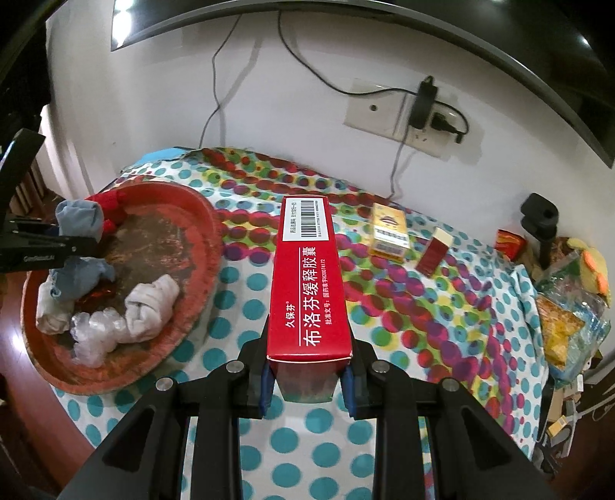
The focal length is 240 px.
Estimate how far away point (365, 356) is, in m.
0.086
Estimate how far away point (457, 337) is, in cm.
24.1
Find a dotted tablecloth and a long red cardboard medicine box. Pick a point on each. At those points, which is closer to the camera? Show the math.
Dotted tablecloth: pixel (308, 442), depth ≈ 15.8 cm
Long red cardboard medicine box: pixel (309, 285), depth ≈ 9.7 cm
Compare the depths: 9.7 < 15.8
Closer to the camera: long red cardboard medicine box
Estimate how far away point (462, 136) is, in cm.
26.4
